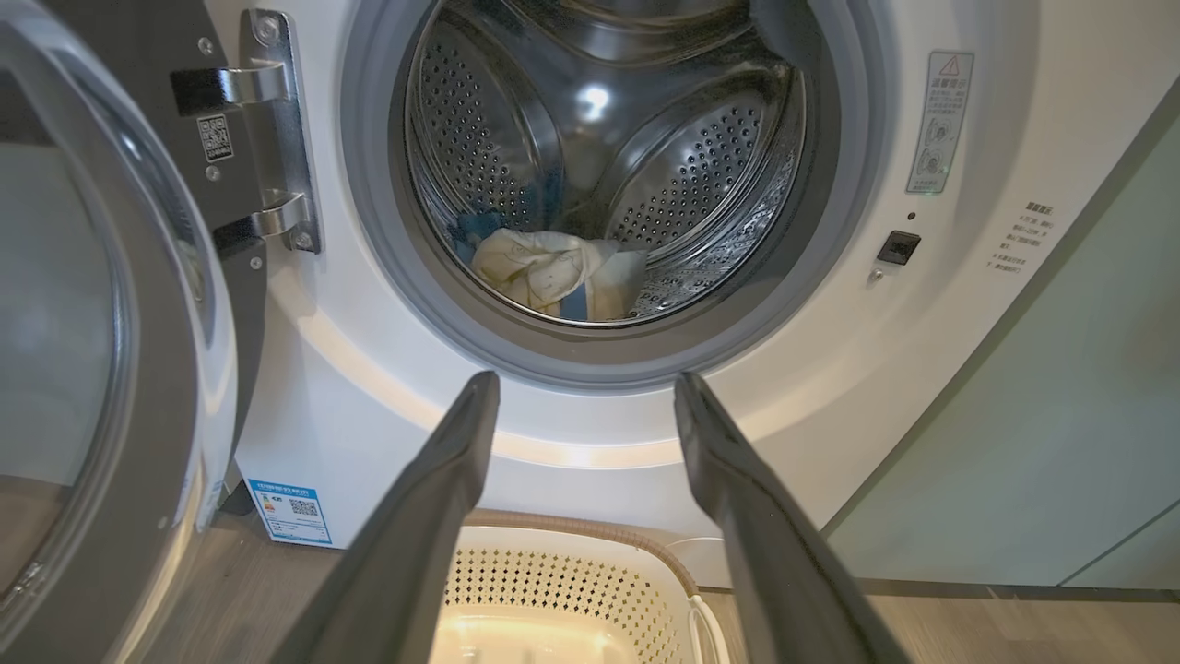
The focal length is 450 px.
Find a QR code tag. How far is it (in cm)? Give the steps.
Pixel: (214, 137)
Endpoints: (210, 115), (220, 160)
Size in pixels = √((220 - 210)² + (160 - 115)²) = 46 px
Real size ≈ 2.0 cm
Distance from the camera = focal length · real size / size in pixels = 450 · 2.0 / 46 = 19.6 cm
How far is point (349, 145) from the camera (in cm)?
26.2
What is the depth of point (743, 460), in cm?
7.7
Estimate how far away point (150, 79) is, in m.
0.17
